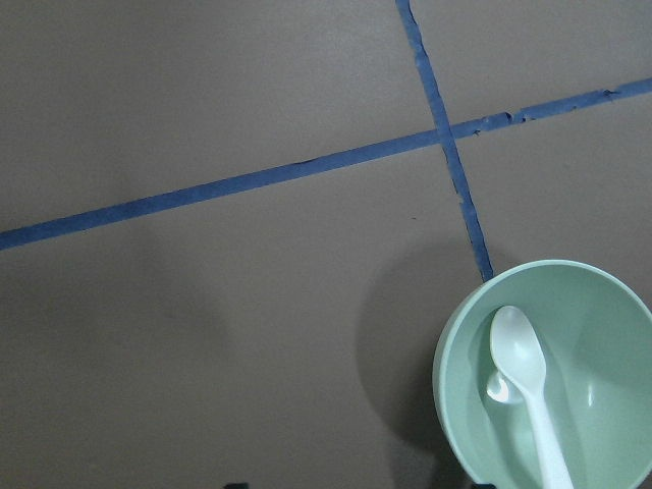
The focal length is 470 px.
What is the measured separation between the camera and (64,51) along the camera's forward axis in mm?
284

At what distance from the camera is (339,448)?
28.4 cm

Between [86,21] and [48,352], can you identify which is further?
[86,21]

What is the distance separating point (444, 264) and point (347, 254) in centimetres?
6.3

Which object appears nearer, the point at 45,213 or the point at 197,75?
the point at 45,213

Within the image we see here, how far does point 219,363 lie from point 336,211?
11.6cm

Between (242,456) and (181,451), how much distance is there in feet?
0.114

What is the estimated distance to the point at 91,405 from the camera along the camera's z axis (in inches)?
10.51

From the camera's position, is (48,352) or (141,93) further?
(141,93)

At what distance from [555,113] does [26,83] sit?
1.110 ft

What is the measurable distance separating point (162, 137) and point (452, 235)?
0.192m

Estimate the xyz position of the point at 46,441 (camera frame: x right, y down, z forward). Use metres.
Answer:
(-0.156, 0.108, 0.262)

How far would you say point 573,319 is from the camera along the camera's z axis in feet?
0.949

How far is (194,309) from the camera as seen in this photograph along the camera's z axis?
0.918ft

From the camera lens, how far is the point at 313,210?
296 millimetres

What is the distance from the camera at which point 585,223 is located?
32.1cm

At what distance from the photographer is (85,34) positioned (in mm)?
287

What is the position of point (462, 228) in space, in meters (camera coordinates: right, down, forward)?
(0.088, -0.012, 0.308)

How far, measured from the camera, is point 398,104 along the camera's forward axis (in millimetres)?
310

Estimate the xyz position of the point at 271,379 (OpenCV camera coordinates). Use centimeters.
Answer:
(-3.3, 7.9, 28.2)

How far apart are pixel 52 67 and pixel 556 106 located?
1.069 feet
